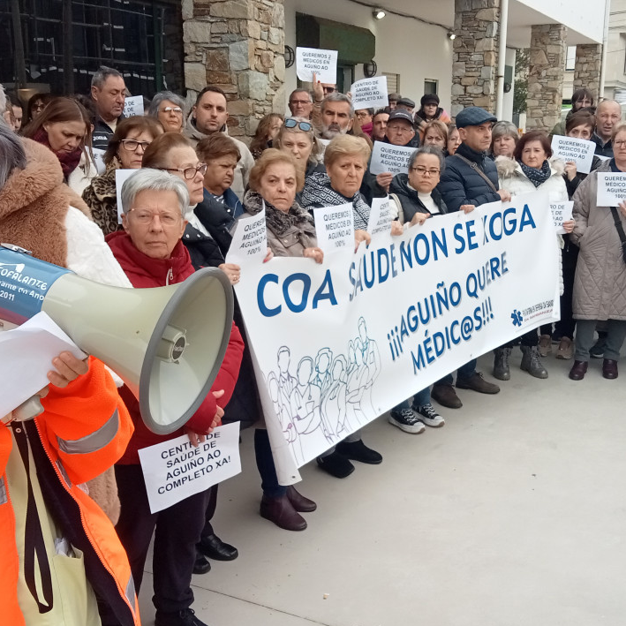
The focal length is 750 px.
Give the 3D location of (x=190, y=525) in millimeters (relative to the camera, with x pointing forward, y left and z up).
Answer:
(2565, 425, -737)

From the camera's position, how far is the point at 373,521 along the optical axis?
349 cm

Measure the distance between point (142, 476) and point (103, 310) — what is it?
147 centimetres

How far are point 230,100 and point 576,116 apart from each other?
9.45 ft

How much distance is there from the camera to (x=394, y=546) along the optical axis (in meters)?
3.28

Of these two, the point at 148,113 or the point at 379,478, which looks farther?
the point at 148,113

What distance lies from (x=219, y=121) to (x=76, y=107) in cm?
193

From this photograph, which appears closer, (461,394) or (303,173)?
(303,173)

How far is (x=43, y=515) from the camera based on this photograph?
144cm

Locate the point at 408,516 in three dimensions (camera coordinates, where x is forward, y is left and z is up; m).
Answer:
(3.55, -0.45, -0.96)

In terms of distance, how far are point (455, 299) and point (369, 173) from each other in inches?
44.3

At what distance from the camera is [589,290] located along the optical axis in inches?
223

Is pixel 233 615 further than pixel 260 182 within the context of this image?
No

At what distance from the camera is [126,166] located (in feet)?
11.5

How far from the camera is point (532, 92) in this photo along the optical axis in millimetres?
15957

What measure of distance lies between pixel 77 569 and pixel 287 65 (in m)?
10.1

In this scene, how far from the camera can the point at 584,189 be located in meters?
5.77

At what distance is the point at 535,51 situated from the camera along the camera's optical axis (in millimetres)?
16355

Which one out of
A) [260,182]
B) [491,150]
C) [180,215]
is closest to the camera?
[180,215]

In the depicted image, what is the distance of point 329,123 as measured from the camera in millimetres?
5890

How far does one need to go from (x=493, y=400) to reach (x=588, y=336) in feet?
3.49

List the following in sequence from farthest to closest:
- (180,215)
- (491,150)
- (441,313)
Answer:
1. (491,150)
2. (441,313)
3. (180,215)

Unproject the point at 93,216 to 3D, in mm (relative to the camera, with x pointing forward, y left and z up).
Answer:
(2890, 852, 373)
